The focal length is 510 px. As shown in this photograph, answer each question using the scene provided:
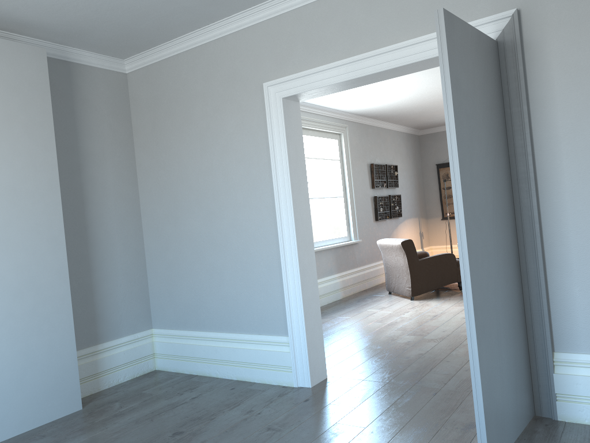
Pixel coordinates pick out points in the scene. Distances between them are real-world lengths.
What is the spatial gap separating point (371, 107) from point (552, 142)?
5066mm

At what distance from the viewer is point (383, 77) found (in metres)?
3.35

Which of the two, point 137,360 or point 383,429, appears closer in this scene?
point 383,429

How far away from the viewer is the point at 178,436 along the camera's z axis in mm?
3004

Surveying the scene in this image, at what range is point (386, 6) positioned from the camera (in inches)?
125

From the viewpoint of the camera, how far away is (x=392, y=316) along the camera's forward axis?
5723 millimetres

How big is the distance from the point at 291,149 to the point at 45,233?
1.82 metres

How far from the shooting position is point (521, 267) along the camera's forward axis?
2798 mm

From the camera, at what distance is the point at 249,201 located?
3.87 meters

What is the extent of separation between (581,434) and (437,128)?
8358 millimetres

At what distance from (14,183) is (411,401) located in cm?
294

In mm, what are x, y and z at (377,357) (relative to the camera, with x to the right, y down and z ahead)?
(679, 1146, 4196)

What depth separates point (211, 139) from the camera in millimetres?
4052

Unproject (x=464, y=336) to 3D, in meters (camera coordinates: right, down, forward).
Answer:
(1.52, 1.06, 4.58)

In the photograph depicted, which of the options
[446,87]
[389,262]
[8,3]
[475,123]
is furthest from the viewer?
[389,262]

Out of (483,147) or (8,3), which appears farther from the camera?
(8,3)

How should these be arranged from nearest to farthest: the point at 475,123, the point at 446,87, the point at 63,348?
the point at 446,87
the point at 475,123
the point at 63,348

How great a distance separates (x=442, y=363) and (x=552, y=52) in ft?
7.60

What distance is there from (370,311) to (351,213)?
6.70ft

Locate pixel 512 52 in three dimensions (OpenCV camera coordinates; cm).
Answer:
(117, -89, 276)

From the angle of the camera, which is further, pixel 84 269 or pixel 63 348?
pixel 84 269

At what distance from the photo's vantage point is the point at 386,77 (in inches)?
132

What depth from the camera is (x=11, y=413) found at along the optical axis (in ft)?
10.7
